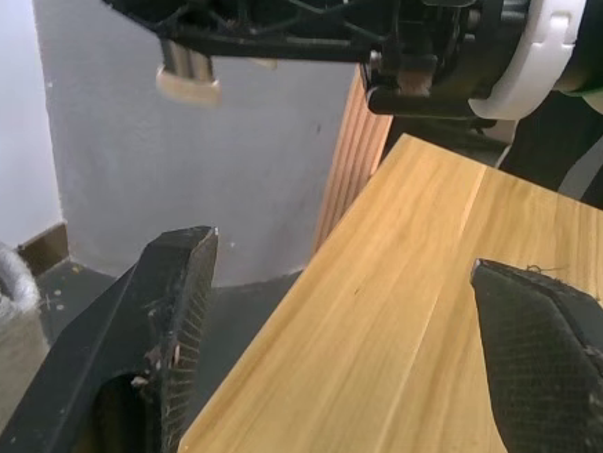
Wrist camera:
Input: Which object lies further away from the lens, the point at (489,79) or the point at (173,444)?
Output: the point at (489,79)
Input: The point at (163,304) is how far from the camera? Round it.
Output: about 7 cm
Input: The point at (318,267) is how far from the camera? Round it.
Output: about 47 cm
